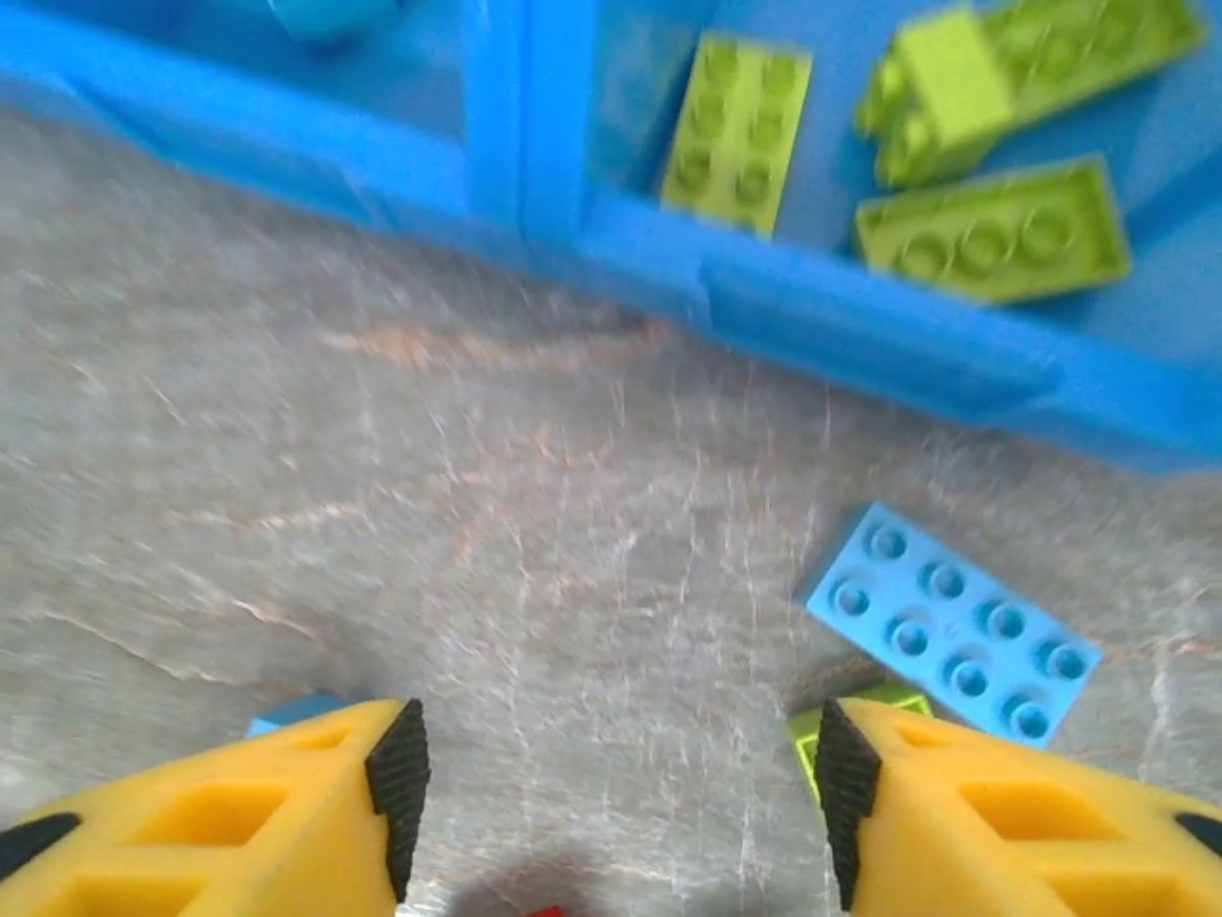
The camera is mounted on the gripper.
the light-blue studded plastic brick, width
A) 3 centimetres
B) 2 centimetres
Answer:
A
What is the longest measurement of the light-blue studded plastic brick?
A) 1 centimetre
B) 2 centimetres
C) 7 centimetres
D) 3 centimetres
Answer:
C
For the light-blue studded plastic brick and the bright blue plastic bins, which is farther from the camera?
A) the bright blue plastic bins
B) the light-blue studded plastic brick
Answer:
B
